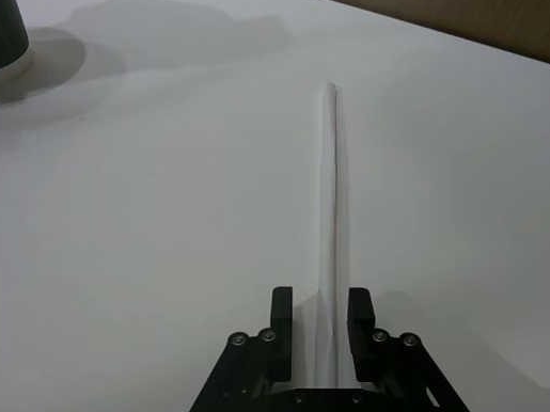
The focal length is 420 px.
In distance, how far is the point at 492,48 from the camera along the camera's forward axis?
315 mm

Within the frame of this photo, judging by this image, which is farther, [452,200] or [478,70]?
[478,70]

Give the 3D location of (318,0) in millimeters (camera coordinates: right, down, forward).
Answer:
(38, -176, 361)

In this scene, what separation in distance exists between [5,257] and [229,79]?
0.558 feet

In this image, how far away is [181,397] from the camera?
6.31 inches

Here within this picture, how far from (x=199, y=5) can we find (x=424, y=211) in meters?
0.259

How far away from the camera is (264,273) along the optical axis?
19.6 centimetres

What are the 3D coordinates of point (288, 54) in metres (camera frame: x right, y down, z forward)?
(0.010, -0.110, 0.308)

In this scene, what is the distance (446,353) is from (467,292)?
0.033 m

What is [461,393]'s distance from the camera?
6.37 inches

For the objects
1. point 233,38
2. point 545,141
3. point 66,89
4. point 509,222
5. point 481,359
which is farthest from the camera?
point 233,38

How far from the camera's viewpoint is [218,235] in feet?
0.686

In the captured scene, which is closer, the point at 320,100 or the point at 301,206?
the point at 301,206

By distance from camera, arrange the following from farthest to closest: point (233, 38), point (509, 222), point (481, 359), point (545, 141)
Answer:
point (233, 38) > point (545, 141) > point (509, 222) > point (481, 359)

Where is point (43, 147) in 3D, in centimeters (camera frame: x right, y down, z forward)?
(-13.2, -3.3, 24.4)

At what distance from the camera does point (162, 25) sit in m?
0.333

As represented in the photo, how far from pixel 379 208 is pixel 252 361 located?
0.114 meters

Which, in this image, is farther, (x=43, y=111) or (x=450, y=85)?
(x=450, y=85)

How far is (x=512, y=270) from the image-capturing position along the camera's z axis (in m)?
0.198

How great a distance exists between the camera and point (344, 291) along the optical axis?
19.0 cm

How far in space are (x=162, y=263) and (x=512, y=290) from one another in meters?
0.165

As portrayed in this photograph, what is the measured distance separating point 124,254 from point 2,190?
81 millimetres

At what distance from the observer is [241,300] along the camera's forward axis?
187 mm
